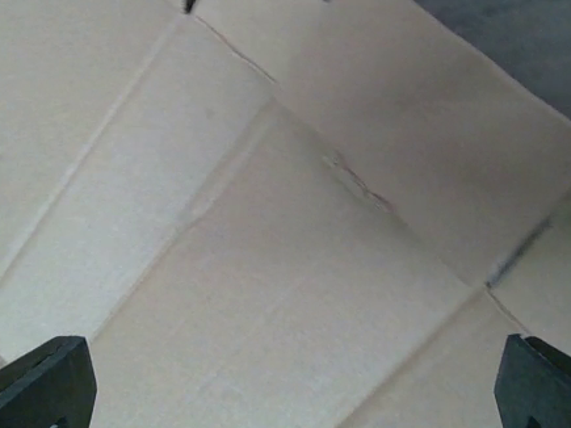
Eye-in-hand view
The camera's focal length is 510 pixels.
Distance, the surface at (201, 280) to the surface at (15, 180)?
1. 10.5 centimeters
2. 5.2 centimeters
1
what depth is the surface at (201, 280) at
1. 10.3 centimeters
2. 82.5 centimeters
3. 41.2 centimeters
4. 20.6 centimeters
4
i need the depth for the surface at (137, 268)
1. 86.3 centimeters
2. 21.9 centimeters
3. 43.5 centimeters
2
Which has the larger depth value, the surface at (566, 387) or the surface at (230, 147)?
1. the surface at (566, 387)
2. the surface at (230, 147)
2
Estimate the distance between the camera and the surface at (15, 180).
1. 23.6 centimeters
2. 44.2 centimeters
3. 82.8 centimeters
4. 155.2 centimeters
1
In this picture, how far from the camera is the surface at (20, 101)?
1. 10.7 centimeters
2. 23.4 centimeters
2
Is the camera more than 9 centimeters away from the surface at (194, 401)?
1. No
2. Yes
2
